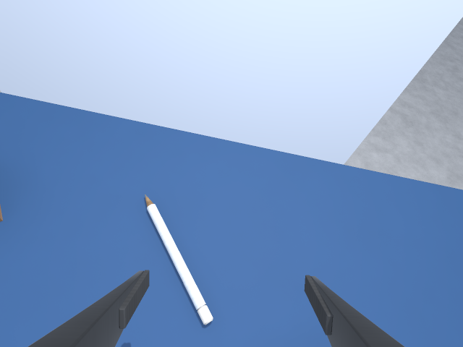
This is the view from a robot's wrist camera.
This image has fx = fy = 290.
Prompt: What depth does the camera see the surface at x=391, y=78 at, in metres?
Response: around 0.532 metres

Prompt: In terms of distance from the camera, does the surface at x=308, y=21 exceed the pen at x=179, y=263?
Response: yes

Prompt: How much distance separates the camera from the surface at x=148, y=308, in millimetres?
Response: around 201 millimetres

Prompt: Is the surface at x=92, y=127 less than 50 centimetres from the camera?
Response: yes

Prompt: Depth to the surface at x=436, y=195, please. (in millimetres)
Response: around 300 millimetres

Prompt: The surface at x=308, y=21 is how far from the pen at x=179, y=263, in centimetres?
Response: around 44.0 centimetres

